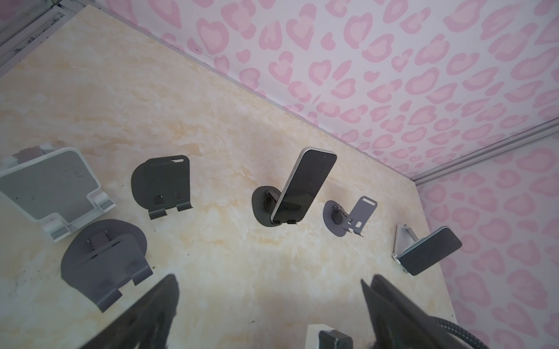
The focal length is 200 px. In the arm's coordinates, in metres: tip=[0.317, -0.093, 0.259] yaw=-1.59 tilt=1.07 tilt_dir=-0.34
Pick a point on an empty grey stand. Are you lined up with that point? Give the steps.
Empty grey stand: at (351, 217)
Where the gripper would land, going straight down: (182, 293)
Gap right in the picture ≈ 0.313 m
Gap up in the picture ≈ 0.135 m
Picture right, in the arm's axes = (cos(yaw), sin(yaw)) = (cos(-1.59), sin(-1.59)) = (-0.019, -1.000)
Picture up, in the arm's axes = (-sin(yaw), cos(yaw)) = (1.000, -0.019)
Move = gap right × picture right + gap up × picture up = 0.313 × (-0.019, -1.000) + 0.135 × (1.000, -0.019) = (0.129, -0.316) m
Goal = tip + move = (0.317, -0.093) + (0.129, -0.316) = (0.446, -0.409) m
Length of the move = √(0.129² + (-0.316)²) = 0.341 m
Lined up (within 0.02 m)? 0.341 ≥ 0.02, so no
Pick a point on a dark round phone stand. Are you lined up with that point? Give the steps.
Dark round phone stand: at (261, 207)
Where the gripper would land, going straight down: (182, 293)
Gap right in the picture ≈ 0.120 m
Gap up in the picture ≈ 0.143 m
Picture right, in the arm's axes = (cos(yaw), sin(yaw)) = (cos(-1.59), sin(-1.59)) = (-0.019, -1.000)
Picture up, in the arm's axes = (-sin(yaw), cos(yaw)) = (1.000, -0.019)
Move = gap right × picture right + gap up × picture up = 0.120 × (-0.019, -1.000) + 0.143 × (1.000, -0.019) = (0.141, -0.123) m
Goal = tip + move = (0.317, -0.093) + (0.141, -0.123) = (0.458, -0.216) m
Length of the move = √(0.141² + (-0.123)²) = 0.187 m
Lined up (within 0.02 m)? 0.187 ≥ 0.02, so no
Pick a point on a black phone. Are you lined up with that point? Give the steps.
Black phone: at (303, 186)
Where the gripper would land, going straight down: (182, 293)
Gap right in the picture ≈ 0.141 m
Gap up in the picture ≈ 0.144 m
Picture right, in the arm's axes = (cos(yaw), sin(yaw)) = (cos(-1.59), sin(-1.59)) = (-0.019, -1.000)
Picture up, in the arm's axes = (-sin(yaw), cos(yaw)) = (1.000, -0.019)
Move = gap right × picture right + gap up × picture up = 0.141 × (-0.019, -1.000) + 0.144 × (1.000, -0.019) = (0.141, -0.144) m
Goal = tip + move = (0.317, -0.093) + (0.141, -0.144) = (0.458, -0.237) m
Length of the move = √(0.141² + (-0.144)²) = 0.202 m
Lined up (within 0.02 m)? 0.202 ≥ 0.02, so no
